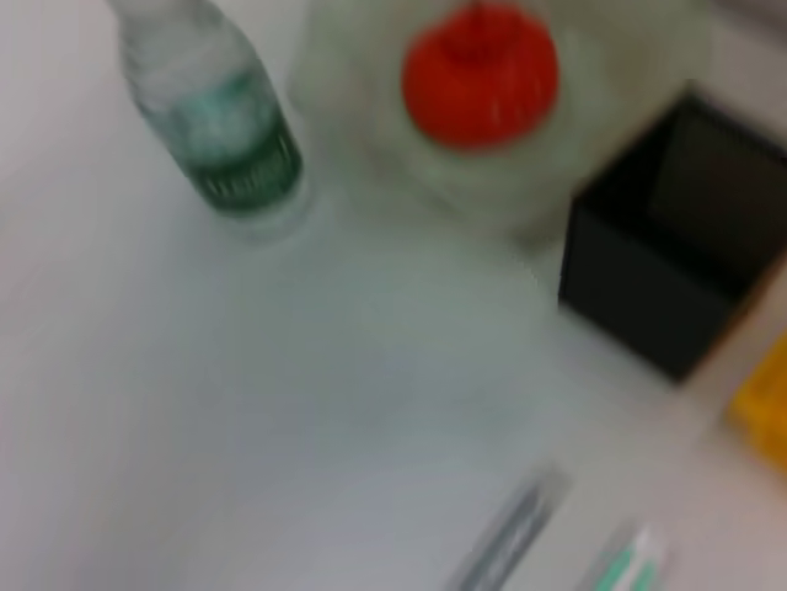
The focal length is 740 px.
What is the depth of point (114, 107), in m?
0.494
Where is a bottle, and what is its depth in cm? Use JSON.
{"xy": [198, 79], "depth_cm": 31.8}
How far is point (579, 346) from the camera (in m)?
0.375
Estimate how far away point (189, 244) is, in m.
0.435
